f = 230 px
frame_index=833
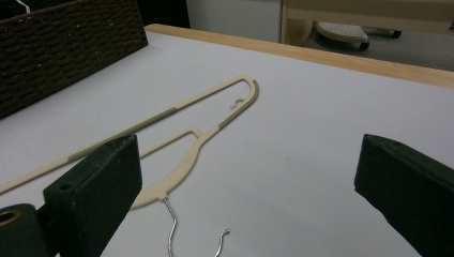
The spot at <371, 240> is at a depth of 7.3 in.
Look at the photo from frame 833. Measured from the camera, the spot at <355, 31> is 63.2 in away.
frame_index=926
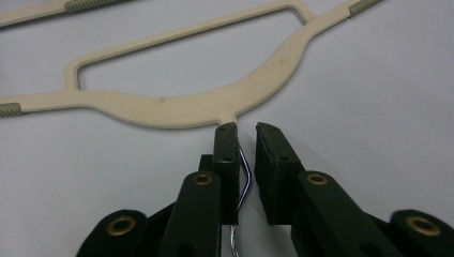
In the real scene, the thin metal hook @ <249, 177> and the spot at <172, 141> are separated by 1.7 in, point to point.
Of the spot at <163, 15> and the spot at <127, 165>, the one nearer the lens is the spot at <127, 165>.
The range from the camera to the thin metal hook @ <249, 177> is 3.6 in.
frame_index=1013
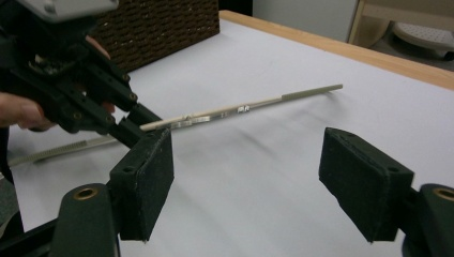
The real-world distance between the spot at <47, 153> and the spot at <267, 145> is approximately 10.9 in.
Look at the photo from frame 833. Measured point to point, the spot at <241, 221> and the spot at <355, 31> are 71.7 in apart.
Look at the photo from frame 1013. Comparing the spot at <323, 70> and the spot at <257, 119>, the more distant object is the spot at <323, 70>.
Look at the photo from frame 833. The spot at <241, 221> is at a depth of 8.2 in.
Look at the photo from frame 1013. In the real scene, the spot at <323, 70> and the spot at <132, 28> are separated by 13.0 in, point to point.
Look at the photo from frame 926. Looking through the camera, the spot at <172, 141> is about 4.6 in away.
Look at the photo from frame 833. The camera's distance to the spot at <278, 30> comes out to 56.5 in.
